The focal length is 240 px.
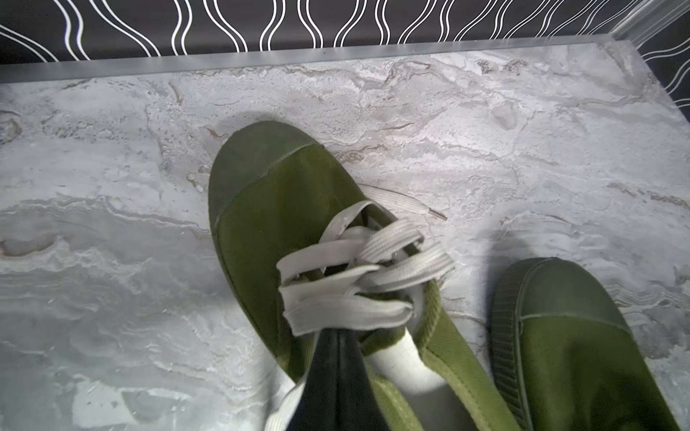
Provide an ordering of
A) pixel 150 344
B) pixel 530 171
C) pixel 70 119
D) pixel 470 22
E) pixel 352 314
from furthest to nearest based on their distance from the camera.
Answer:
pixel 470 22, pixel 530 171, pixel 70 119, pixel 150 344, pixel 352 314

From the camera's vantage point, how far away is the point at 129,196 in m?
0.17

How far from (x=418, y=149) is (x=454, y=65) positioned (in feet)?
0.40

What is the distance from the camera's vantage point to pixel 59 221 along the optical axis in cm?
15.9

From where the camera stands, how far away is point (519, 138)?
25.3cm

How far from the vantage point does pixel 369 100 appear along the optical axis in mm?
234

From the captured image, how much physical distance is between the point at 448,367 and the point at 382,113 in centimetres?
19.5

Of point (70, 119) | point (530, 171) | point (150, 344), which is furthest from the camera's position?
point (530, 171)

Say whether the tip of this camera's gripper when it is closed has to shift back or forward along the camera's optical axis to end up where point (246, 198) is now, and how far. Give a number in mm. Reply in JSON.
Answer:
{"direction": "forward", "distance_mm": 49}

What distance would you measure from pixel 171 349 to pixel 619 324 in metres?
0.29

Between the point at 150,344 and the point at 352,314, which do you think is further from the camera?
the point at 150,344

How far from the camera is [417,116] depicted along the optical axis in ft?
0.78

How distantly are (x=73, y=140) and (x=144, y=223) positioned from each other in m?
0.08

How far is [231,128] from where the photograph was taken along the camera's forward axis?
0.20m

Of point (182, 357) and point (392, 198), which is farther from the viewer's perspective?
point (392, 198)

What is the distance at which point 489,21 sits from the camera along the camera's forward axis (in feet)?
1.00

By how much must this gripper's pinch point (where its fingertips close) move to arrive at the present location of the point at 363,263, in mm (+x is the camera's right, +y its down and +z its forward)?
(9, -28, 4)

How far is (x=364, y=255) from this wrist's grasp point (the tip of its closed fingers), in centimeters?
3.3

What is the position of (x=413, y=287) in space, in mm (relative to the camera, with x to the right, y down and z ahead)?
(29, 31, 97)

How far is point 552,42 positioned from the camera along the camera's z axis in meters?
0.35

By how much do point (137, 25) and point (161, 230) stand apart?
0.552 feet

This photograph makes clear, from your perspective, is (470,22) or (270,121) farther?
(470,22)

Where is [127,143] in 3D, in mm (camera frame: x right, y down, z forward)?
(-159, -43, 181)

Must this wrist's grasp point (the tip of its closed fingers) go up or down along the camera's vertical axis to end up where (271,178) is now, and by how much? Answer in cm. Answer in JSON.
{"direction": "up", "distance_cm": 6.5}

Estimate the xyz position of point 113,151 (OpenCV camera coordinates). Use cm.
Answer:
(-16.7, -3.6, 17.8)

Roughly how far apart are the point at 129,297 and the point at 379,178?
19.2cm

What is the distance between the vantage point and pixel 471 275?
0.20 metres
